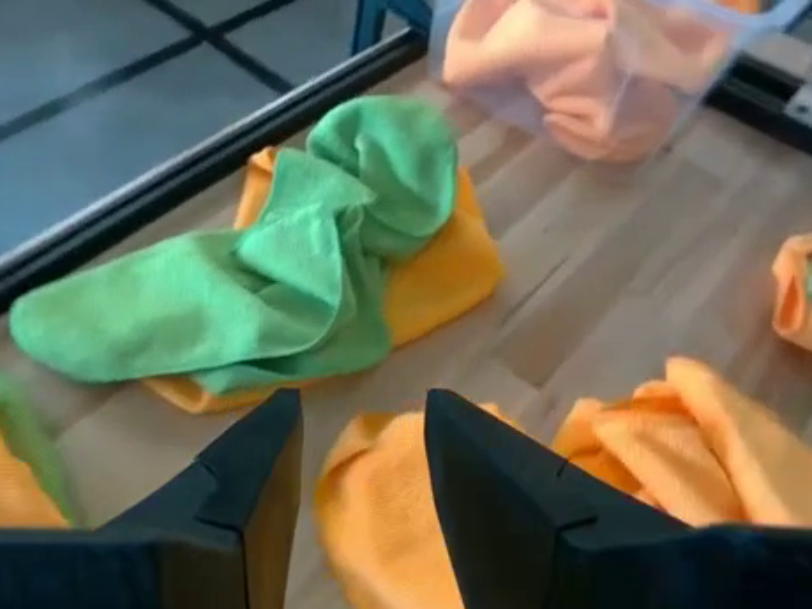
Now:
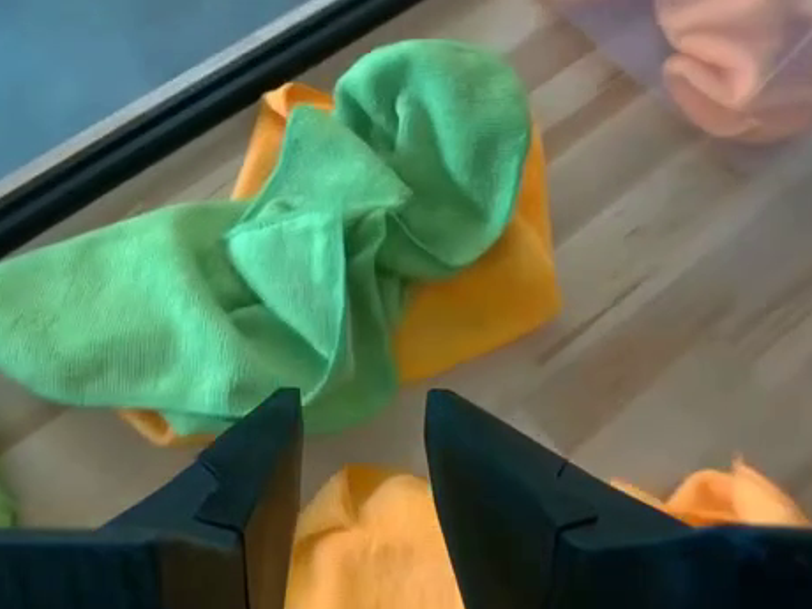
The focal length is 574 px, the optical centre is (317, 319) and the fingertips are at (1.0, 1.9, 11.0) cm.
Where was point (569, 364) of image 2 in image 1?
[521, 325]
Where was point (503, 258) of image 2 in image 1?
[455, 240]
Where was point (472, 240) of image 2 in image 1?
[429, 221]
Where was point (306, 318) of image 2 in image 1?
[311, 278]
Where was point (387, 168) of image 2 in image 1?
[356, 180]
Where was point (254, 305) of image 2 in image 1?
[268, 286]
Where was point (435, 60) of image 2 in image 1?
[379, 107]
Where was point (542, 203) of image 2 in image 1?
[476, 207]
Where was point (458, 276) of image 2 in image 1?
[422, 254]
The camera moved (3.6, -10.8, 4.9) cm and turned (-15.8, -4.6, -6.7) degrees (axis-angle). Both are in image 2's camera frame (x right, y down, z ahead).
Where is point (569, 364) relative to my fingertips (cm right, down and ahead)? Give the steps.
In image 1: (521, 325)
Lens distortion: small
With the camera's turn undone = (521, 325) rotated by (15.8, 4.6, 6.7) degrees = (589, 190)
Shift in y = 190 - 364 = -174 px
Pixels from centre = 190 - 319 = -129 px
Depth = (focal length × move down - pixels from centre × move ahead) / shift = (574 × (-10.8) - (-129) × 4.9) / (-174) = (-6199.2 - (-632.1)) / (-174) = -5567.1 / (-174) = 32.0 cm
Right of the camera = (x - centre x) × depth / focal length = (569 - 317) × 32.0 / 574 = 14.0 cm
Down from the camera = (y - centre y) × depth / focal length = (364 - 319) × 32.0 / 574 = 2.5 cm
From the fingertips = (right, down, depth) - fingertips = (14.0, 2.5, 32.0) - (1.0, 1.9, 11.0) = (13.0, 0.6, 21.0) cm
Between the fingers? no
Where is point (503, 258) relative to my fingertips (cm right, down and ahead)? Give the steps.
In image 1: (455, 240)
Lens distortion: small
With the camera's turn undone = (455, 240) rotated by (15.8, 4.6, 6.7) degrees = (537, 86)
Shift in y = 86 - 258 = -172 px
Pixels from centre = 86 - 319 = -233 px
Depth = (focal length × move down - pixels from centre × move ahead) / shift = (574 × (-10.8) - (-233) × 4.9) / (-172) = (-6199.2 - (-1141.7)) / (-172) = -5057.5 / (-172) = 29.4 cm
Right of the camera = (x - centre x) × depth / focal length = (503 - 317) × 29.4 / 574 = 9.5 cm
Down from the camera = (y - centre y) × depth / focal length = (258 - 319) × 29.4 / 574 = -3.1 cm
From the fingertips = (right, down, depth) - fingertips = (9.5, -3.1, 29.4) - (1.0, 1.9, 11.0) = (8.5, -5.0, 18.4) cm
Between the fingers? no
